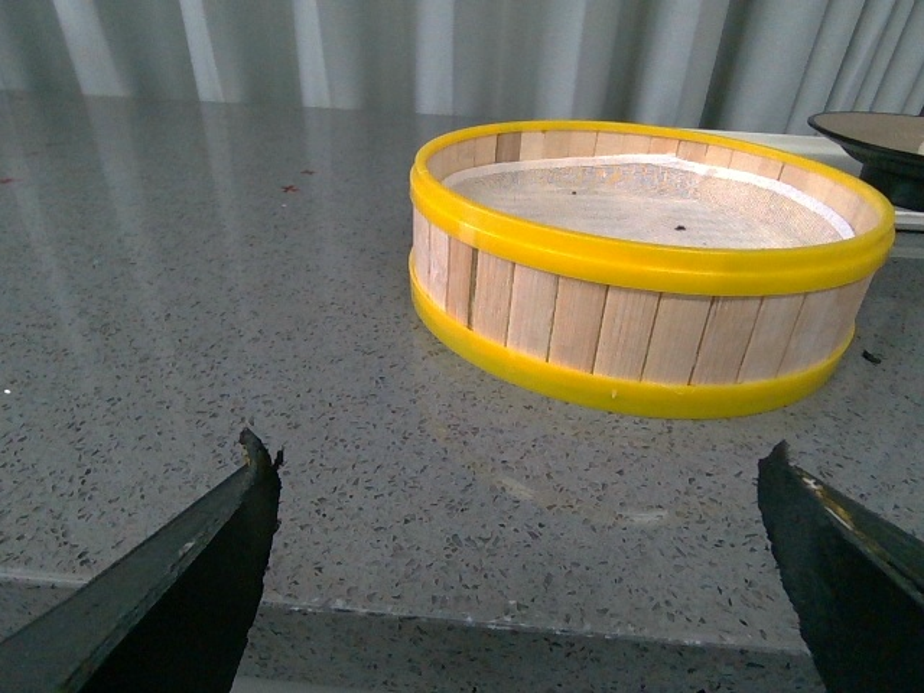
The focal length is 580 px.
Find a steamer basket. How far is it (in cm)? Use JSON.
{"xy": [646, 328], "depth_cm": 20.1}
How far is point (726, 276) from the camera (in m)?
0.188
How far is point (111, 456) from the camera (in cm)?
19.1
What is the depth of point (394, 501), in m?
0.180
